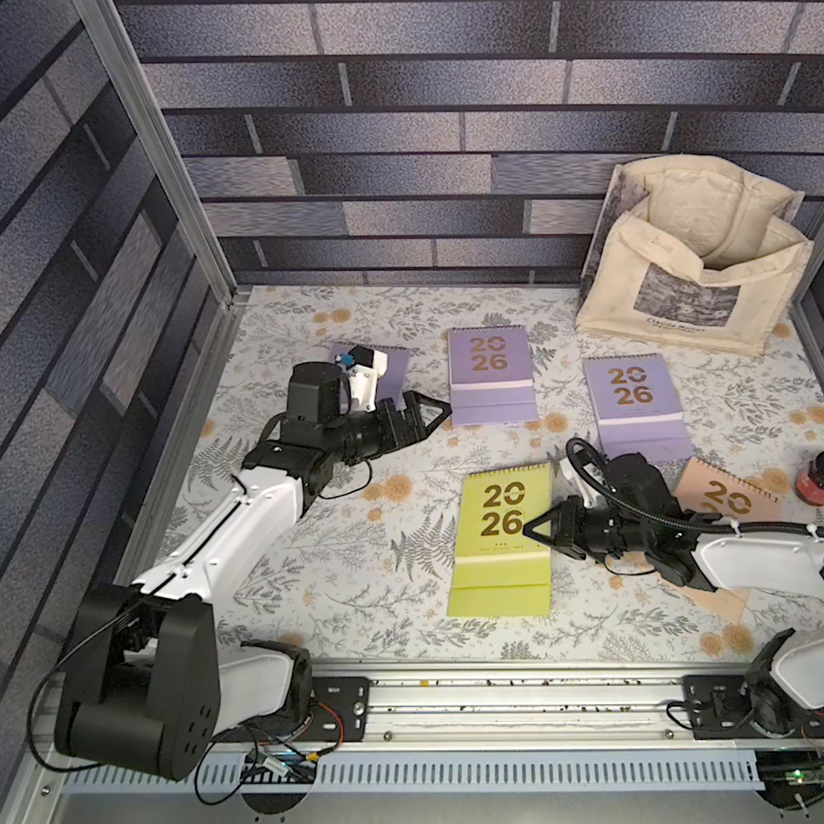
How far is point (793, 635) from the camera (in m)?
0.668
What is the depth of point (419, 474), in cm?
97.1
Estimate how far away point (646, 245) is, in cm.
97.2
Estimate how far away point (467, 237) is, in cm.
118.7
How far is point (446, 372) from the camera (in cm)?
108.8
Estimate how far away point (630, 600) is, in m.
0.845
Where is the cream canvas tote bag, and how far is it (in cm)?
(699, 249), 115.0 cm
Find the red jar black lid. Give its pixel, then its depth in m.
(822, 477), 0.879 m
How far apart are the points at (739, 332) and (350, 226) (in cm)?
76.7
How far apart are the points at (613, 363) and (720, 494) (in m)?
0.296
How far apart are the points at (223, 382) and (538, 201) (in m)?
0.678
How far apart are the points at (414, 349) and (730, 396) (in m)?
0.589
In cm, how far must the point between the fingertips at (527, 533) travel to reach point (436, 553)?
14.3
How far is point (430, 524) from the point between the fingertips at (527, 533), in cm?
15.8
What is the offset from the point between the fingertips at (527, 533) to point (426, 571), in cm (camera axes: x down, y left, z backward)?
6.1, 14.7, -1.4
